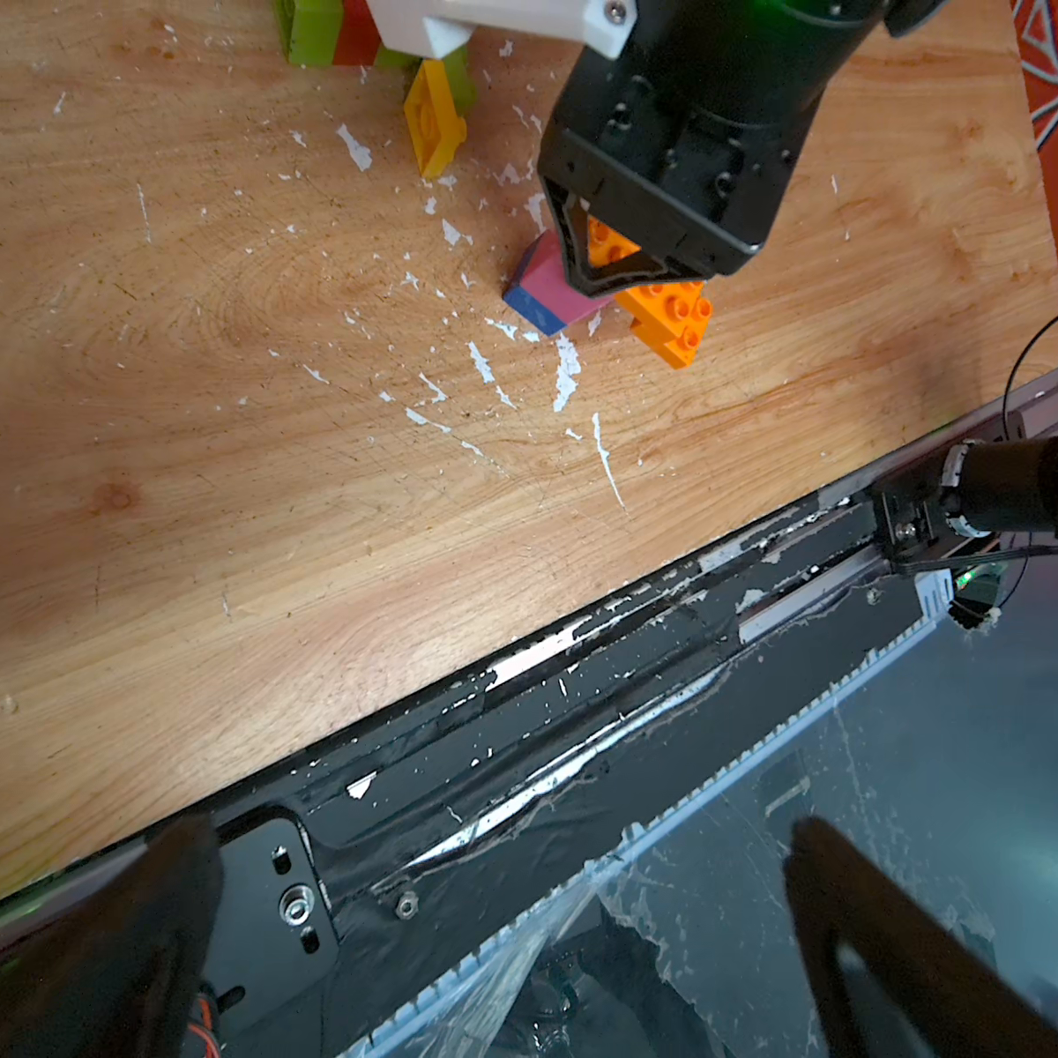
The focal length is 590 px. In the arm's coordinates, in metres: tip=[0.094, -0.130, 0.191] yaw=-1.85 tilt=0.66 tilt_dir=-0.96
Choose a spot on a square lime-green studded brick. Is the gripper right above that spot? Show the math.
Square lime-green studded brick: pixel (304, 53)
Spot straight below the gripper: (315, 651)
Gap right in the picture ≈ -0.007 m
Gap up in the picture ≈ 0.239 m
Picture right, in the arm's axes = (cos(yaw), sin(yaw)) = (cos(-1.85), sin(-1.85)) = (-0.276, -0.961)
Picture up, in the arm's axes = (-sin(yaw), cos(yaw)) = (0.961, -0.276)
Move = gap right · picture right + gap up · picture up = -0.007 · (-0.276, -0.961) + 0.239 · (0.961, -0.276) = (0.232, -0.059) m
New position = tip + move = (0.094, -0.130) + (0.232, -0.059) = (0.326, -0.189) m
Distance to move = √(0.232² + (-0.059)²) = 0.239 m
Lined up (within 0.02 m)? 0.239 ≥ 0.02, so no
